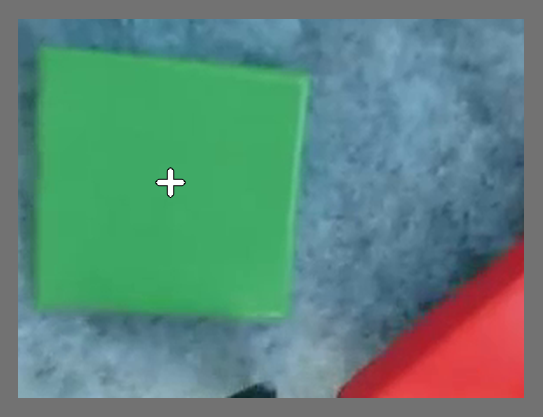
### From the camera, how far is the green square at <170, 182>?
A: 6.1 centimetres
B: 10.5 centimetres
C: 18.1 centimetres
B

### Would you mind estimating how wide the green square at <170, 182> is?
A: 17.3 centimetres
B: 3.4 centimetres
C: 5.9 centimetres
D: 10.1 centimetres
B

